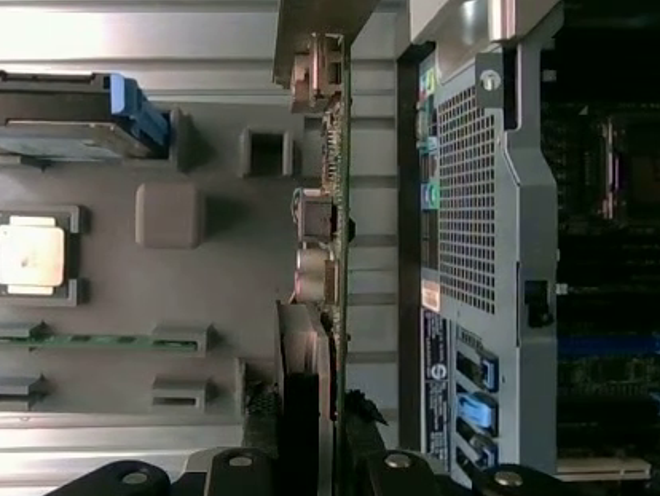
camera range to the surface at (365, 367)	0.435 m
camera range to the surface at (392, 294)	0.434 m
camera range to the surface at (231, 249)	0.417 m
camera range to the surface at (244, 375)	0.404 m
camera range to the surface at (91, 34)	0.405 m
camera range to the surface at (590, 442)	0.436 m
